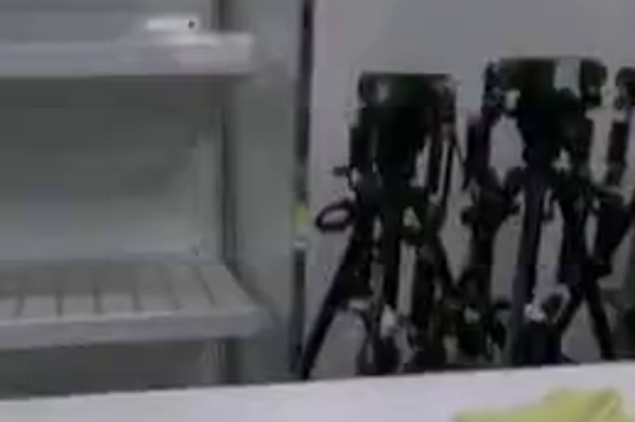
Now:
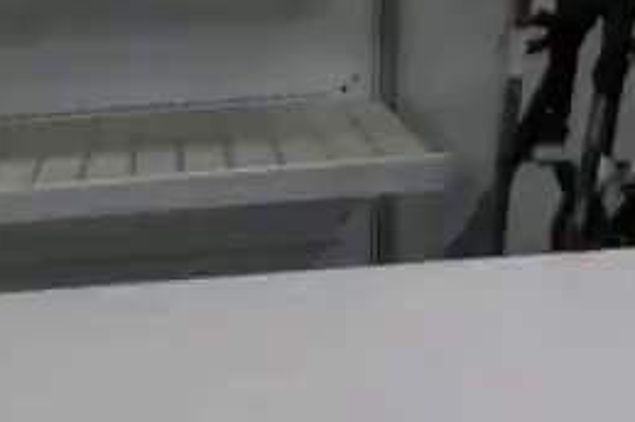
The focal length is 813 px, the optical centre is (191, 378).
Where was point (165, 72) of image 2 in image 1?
[50, 234]
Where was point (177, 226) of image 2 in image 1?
[58, 359]
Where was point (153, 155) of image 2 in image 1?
[37, 301]
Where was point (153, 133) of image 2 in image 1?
[38, 284]
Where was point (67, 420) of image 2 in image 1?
out of view
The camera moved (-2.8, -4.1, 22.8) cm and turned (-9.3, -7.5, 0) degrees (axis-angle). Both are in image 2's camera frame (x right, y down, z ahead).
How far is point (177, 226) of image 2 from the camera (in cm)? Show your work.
In image 1: (58, 359)
Lens distortion: small
Corrected for the turn = (58, 359) rotated by (9.3, 7.5, 0) degrees = (164, 226)
Shift in x = 164 − 177 = -13 px
Pixels from centre = 164 − 191 = -27 px
Depth = (focal length × move right − pixels from centre × move ahead) / shift = (813 × (-2.8) − (-27) × 22.8) / (-13) = (-2276.4 − (-615.6)) / (-13) = -1660.8 / (-13) = 127.8 cm
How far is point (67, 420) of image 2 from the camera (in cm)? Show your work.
In image 1: out of view, so can't triangulate
Estimated depth ≈ 35.0 cm
